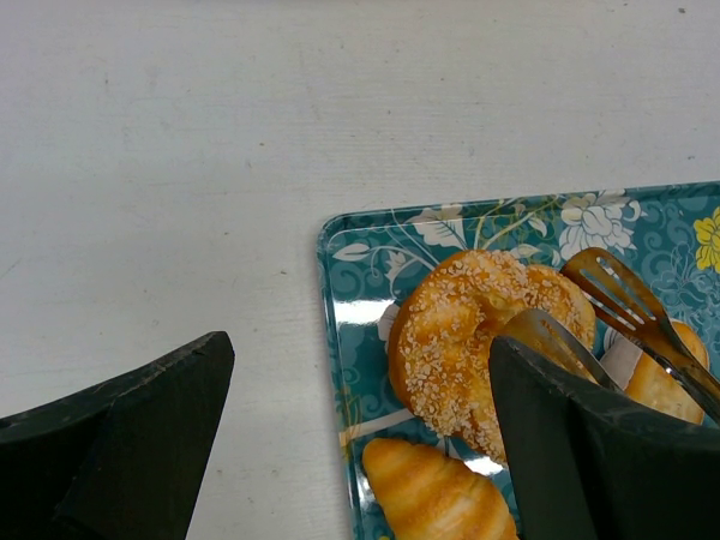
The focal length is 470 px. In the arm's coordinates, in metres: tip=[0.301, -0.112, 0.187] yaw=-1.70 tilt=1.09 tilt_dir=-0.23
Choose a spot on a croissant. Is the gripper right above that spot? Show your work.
Croissant: pixel (447, 513)
Where the gripper would land: (320, 367)
Gap right in the image ≈ 0.070 m
Gap up in the image ≈ -0.084 m
Image right, in the arm's axes = (cos(yaw), sin(yaw)) = (cos(-1.70), sin(-1.70)) = (-0.129, -0.992)
Image up, in the arm's axes = (-sin(yaw), cos(yaw)) = (0.992, -0.129)
Move = gap right * image right + gap up * image up = 0.070 * (-0.129, -0.992) + (-0.084) * (0.992, -0.129) = (-0.092, -0.059) m
New position = tip + move = (0.301, -0.112) + (-0.092, -0.059) = (0.209, -0.171) m
Length of the move = sqrt((-0.092)^2 + (-0.059)^2) = 0.109 m
Lined up (within 0.02 m)? 0.109 >= 0.02, so no
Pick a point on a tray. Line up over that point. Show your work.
Tray: pixel (689, 237)
Where the gripper would land: (320, 367)
Gap right in the image ≈ 0.294 m
Gap up in the image ≈ 0.106 m
Image right, in the arm's axes = (cos(yaw), sin(yaw)) = (cos(-1.70), sin(-1.70)) = (-0.129, -0.992)
Image up, in the arm's axes = (-sin(yaw), cos(yaw)) = (0.992, -0.129)
Move = gap right * image right + gap up * image up = 0.294 * (-0.129, -0.992) + 0.106 * (0.992, -0.129) = (0.067, -0.305) m
New position = tip + move = (0.301, -0.112) + (0.067, -0.305) = (0.368, -0.417) m
Length of the move = sqrt(0.067^2 + (-0.305)^2) = 0.312 m
Already lined up (within 0.02 m)? 0.312 >= 0.02, so no
